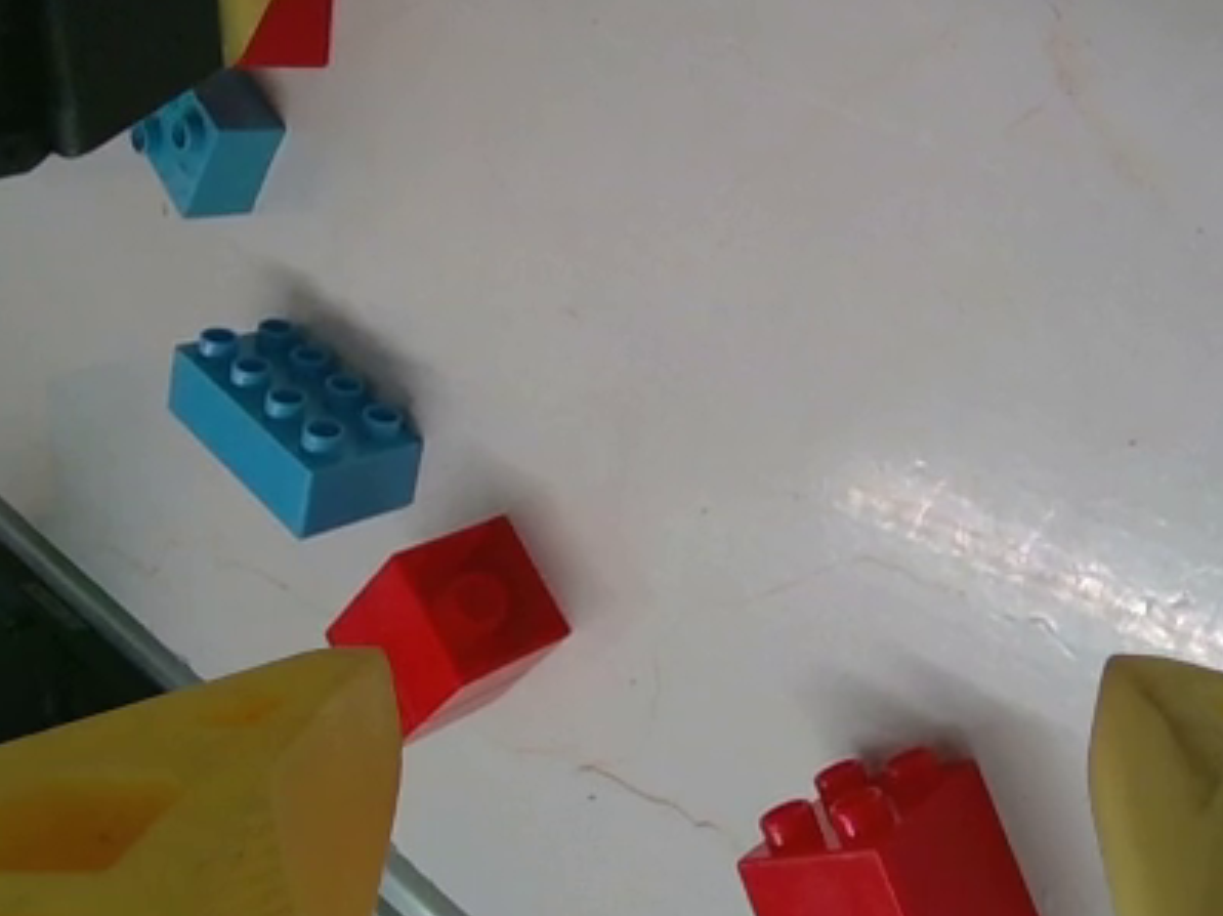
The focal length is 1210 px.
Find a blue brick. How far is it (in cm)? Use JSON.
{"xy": [293, 425], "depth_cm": 28.4}
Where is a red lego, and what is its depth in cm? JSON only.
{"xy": [889, 896], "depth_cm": 18.1}
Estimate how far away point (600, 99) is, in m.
0.243
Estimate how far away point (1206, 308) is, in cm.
17.2
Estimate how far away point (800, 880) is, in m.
0.192
